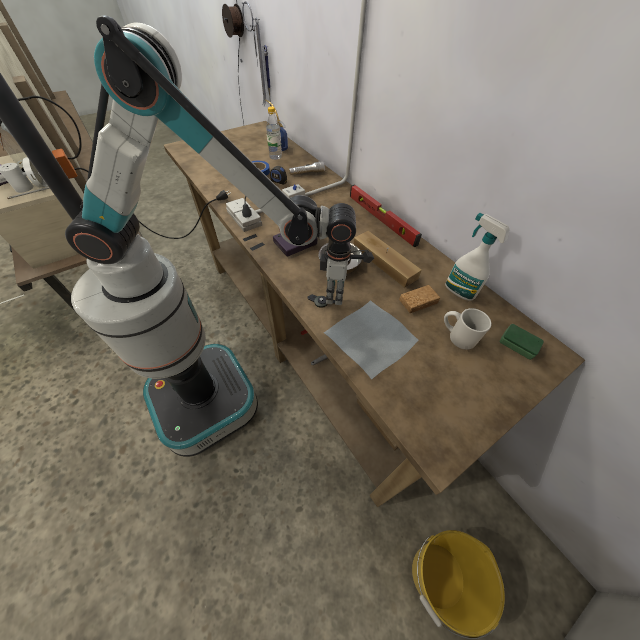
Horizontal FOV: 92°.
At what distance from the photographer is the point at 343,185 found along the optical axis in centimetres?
141.1

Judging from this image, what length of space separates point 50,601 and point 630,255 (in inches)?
86.40

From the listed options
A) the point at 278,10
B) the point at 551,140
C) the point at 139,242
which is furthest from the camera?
the point at 278,10

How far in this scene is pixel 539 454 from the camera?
3.904 feet

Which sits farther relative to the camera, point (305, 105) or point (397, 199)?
point (305, 105)

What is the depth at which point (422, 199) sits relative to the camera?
1.120m

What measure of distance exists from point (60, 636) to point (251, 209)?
68.65 inches

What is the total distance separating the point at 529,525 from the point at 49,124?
2.592 m

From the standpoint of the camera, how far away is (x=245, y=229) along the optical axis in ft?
3.891

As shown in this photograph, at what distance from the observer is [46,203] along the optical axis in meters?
1.257

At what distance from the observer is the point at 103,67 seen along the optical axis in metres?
0.484

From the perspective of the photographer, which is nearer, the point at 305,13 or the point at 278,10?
the point at 305,13

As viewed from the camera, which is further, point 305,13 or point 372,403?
point 305,13

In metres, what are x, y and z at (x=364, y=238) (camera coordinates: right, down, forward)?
(0.160, -0.294, 1.118)

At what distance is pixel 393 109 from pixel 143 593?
203.2cm

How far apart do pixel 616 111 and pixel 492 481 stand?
4.902 feet

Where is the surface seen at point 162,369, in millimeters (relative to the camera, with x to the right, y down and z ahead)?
(-540, 170, 1063)

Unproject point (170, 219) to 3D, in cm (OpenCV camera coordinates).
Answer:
(-128.3, -86.3, 266.2)

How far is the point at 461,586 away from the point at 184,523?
1185 millimetres

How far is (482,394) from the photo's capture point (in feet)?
2.667

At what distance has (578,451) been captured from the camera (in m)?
1.040

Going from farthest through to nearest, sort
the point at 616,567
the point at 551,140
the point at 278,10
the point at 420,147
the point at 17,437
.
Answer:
the point at 17,437, the point at 278,10, the point at 616,567, the point at 420,147, the point at 551,140

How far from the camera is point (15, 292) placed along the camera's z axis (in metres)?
2.132
